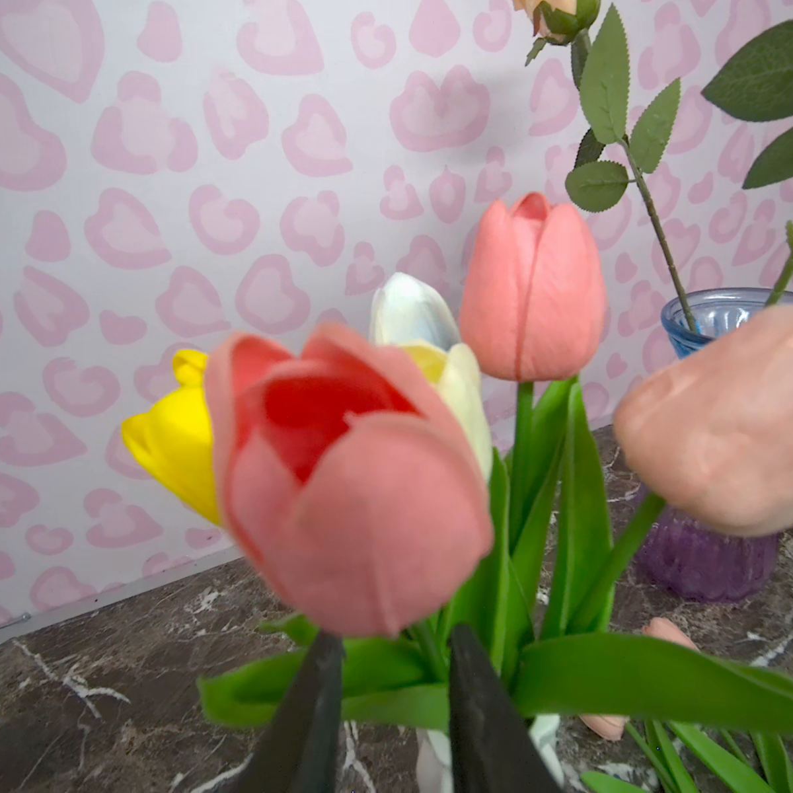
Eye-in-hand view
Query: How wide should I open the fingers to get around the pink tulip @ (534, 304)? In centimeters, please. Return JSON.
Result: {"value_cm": 3.2}
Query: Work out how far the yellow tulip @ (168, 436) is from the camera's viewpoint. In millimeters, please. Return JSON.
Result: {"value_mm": 89}
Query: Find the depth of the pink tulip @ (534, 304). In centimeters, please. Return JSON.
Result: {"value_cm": 9.9}
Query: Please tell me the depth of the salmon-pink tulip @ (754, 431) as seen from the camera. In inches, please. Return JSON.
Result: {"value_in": 3.2}
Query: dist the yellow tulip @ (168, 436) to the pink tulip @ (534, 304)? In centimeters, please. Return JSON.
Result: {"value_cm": 8.1}
